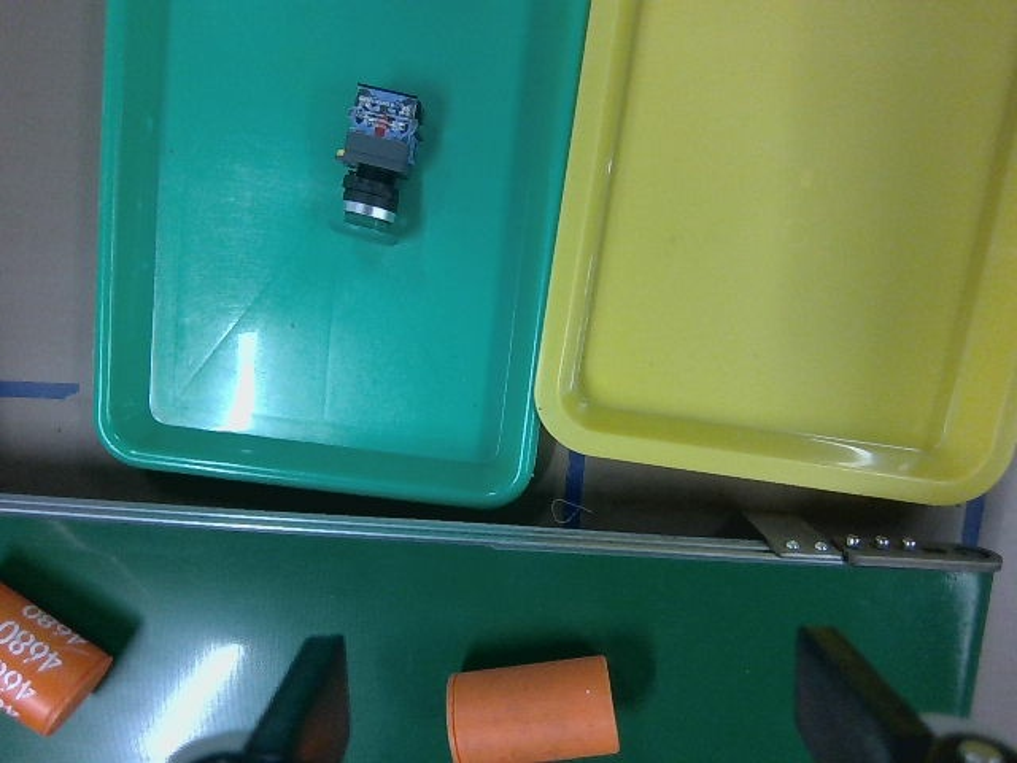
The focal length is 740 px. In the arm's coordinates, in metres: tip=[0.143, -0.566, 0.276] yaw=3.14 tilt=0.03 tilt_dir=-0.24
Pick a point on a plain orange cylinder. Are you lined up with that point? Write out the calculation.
Plain orange cylinder: pixel (545, 711)
Where the gripper would land: (550, 435)
Gap right in the image: about -0.006 m
Gap up in the image: about -0.121 m
Image right, in the arm's axes = (cos(yaw), sin(yaw)) = (cos(3.14), sin(3.14)) = (-1.000, 0.002)
Image up, in the arm's axes = (-sin(yaw), cos(yaw)) = (-0.002, -1.000)
Move = gap right * image right + gap up * image up = -0.006 * (-1.000, 0.002) + (-0.121) * (-0.002, -1.000) = (0.006, 0.121) m
New position = tip + move = (0.143, -0.566) + (0.006, 0.121) = (0.149, -0.445) m
Distance to move = sqrt(0.006^2 + 0.121^2) = 0.121 m
Lined up (within 0.02 m)? 0.121 >= 0.02, so no
